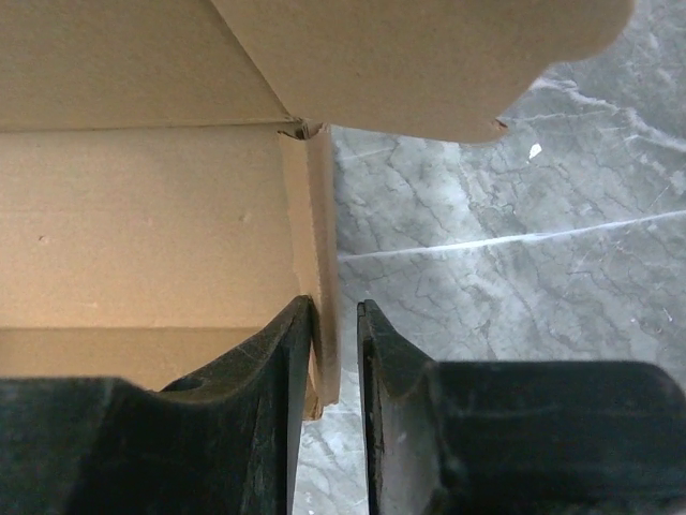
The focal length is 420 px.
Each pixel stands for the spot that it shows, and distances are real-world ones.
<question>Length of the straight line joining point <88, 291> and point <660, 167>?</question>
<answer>In the real scene, point <88, 291> and point <660, 167> are separated by 24.3 centimetres, point to point.</answer>
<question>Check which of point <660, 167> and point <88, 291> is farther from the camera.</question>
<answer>Of point <660, 167> and point <88, 291>, the one farther from the camera is point <88, 291>.</answer>
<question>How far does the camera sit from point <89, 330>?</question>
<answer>From the viewpoint of this photo, point <89, 330> is 19.3 centimetres away.</answer>
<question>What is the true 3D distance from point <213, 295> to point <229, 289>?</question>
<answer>The distance of point <213, 295> from point <229, 289> is about 0.8 centimetres.</answer>
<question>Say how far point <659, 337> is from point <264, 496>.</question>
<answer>Point <659, 337> and point <264, 496> sit about 17.3 centimetres from each other.</answer>
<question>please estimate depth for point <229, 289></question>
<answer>The distance from the camera to point <229, 289> is 18.5 centimetres.</answer>
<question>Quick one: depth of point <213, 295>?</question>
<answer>Point <213, 295> appears at a camera distance of 18.6 centimetres.</answer>
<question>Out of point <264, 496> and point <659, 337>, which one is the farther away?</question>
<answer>Ranking point <264, 496> and point <659, 337> by depth, the farther comes out as point <659, 337>.</answer>
